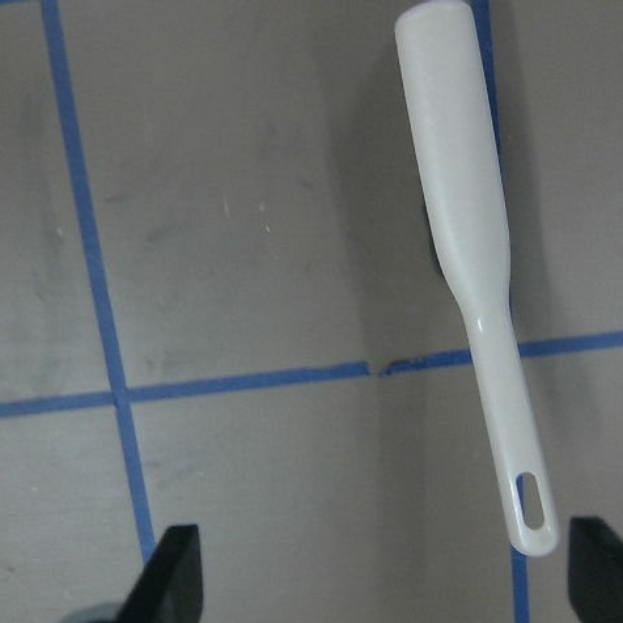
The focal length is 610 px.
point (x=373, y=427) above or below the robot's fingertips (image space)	above
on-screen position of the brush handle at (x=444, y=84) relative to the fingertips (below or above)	above
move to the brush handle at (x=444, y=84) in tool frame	1.6 inches to the right, 6.1 inches up and 6.0 inches forward
